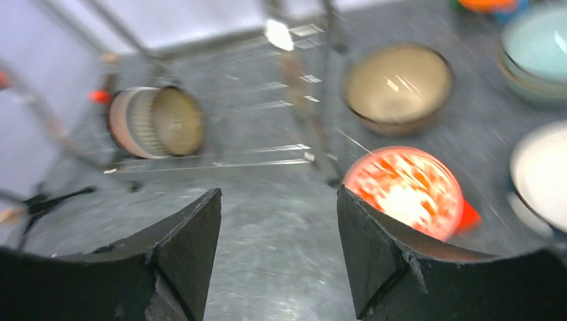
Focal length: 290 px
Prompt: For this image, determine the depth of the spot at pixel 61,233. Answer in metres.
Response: Roughly 0.561 m.

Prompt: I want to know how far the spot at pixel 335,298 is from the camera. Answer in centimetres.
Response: About 32.9 cm from the camera.

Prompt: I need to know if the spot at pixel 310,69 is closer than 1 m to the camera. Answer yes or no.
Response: yes

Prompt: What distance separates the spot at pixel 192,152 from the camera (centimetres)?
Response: That's 48.2 cm.

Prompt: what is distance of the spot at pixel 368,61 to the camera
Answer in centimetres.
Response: Looks like 39.5 cm.

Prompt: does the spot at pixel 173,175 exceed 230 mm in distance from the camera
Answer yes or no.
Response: yes

